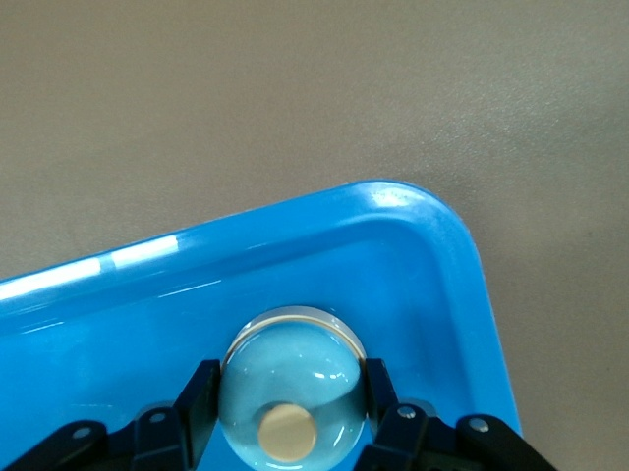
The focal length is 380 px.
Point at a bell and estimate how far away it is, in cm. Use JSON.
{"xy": [292, 386], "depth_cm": 13.1}
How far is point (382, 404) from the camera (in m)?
0.12
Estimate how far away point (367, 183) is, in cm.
13.3
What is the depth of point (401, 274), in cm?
16.1
